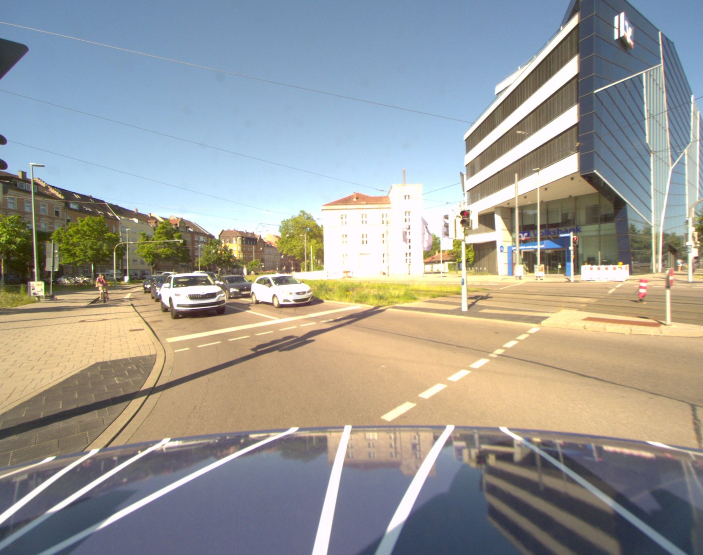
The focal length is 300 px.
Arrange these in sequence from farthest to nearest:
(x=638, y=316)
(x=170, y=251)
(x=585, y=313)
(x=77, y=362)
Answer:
(x=170, y=251)
(x=585, y=313)
(x=638, y=316)
(x=77, y=362)

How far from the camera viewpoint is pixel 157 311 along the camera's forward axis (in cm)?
1446

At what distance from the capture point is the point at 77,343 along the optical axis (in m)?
7.41

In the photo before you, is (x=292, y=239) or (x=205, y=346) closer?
(x=205, y=346)

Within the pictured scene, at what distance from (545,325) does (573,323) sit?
1.85 feet

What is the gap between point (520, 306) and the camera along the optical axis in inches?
438

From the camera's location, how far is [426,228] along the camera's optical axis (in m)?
32.2

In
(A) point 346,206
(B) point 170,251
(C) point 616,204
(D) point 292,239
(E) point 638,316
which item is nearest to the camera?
(E) point 638,316

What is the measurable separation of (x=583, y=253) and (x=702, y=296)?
76.7 ft

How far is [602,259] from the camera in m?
33.7

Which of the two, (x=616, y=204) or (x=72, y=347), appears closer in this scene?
(x=72, y=347)

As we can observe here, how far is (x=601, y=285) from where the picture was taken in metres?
18.6

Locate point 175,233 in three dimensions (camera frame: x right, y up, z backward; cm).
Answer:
(-3844, 965, -6559)

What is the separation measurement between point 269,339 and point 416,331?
3.71 metres

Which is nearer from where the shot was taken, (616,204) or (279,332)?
(279,332)

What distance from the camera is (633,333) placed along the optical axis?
6.16 meters

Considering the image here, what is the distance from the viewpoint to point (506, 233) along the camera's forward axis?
36.4 meters

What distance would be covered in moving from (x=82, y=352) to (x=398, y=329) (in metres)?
7.31

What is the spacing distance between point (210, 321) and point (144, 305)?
946 cm

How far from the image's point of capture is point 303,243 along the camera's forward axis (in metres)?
76.6

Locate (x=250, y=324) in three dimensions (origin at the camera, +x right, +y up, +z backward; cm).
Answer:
(-324, -153, -974)

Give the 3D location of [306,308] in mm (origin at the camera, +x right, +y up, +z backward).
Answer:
(-1920, -1342, -13123)

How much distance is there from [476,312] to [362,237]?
44.6 metres
